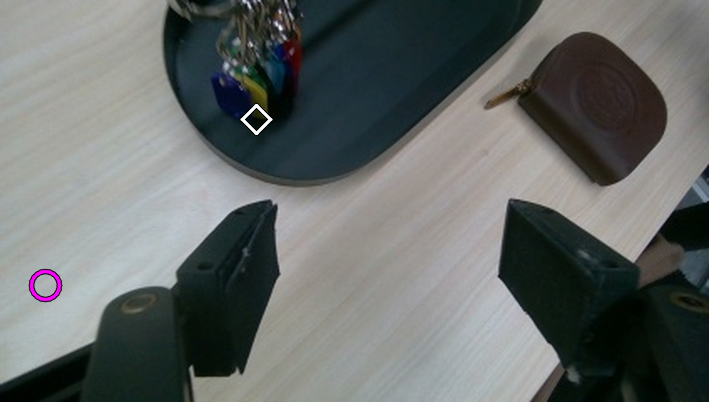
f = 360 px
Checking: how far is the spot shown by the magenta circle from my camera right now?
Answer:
194 millimetres or so.
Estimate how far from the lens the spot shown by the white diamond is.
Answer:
229 millimetres.
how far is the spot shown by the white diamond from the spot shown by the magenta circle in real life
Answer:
Roughly 147 millimetres.
